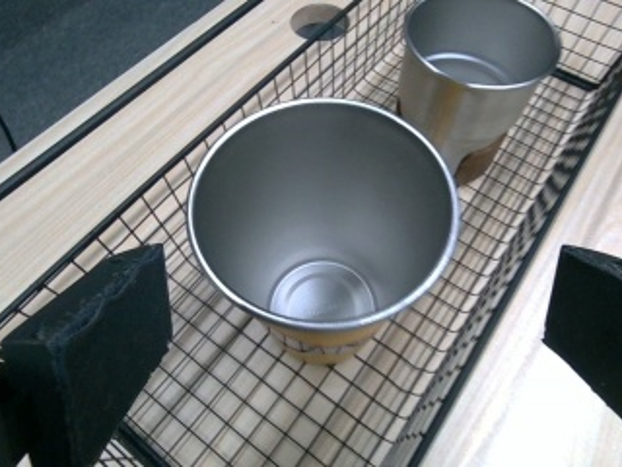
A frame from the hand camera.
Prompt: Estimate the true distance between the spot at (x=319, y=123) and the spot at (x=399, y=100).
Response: Approx. 96 mm

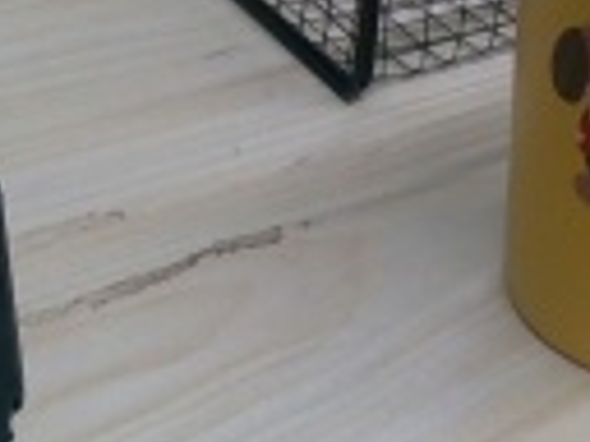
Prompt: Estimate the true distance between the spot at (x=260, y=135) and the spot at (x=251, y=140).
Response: Approx. 3 mm

